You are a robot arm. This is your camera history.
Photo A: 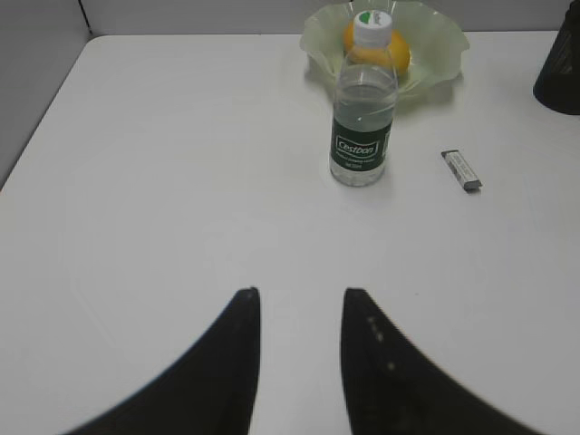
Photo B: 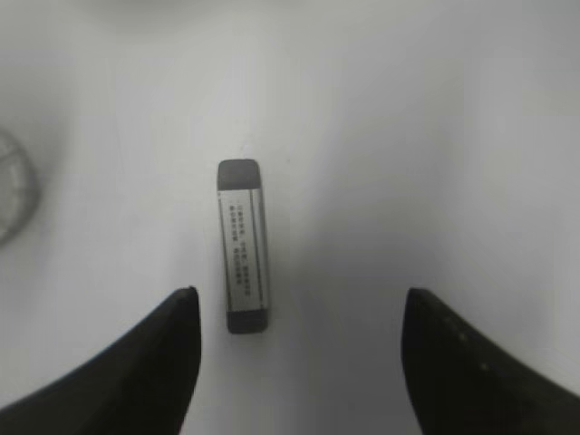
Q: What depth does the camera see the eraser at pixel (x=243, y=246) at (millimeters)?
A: 166
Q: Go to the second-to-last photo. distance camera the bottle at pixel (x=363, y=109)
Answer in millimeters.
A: 402
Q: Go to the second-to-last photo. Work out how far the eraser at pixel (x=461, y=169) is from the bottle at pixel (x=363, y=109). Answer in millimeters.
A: 148
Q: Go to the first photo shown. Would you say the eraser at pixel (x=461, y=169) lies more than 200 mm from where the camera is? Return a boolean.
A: true
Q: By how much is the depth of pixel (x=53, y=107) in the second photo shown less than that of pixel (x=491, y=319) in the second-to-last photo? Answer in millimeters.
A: 200
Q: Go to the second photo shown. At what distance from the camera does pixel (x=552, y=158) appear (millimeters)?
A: 177
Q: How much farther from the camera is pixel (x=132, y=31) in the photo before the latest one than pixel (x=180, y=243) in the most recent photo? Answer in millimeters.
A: 505
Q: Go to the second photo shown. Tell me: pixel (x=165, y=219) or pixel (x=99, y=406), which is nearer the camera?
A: pixel (x=99, y=406)
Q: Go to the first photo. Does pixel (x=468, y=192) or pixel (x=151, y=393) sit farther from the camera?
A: pixel (x=468, y=192)
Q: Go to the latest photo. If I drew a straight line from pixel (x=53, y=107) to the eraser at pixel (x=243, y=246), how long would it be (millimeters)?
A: 92
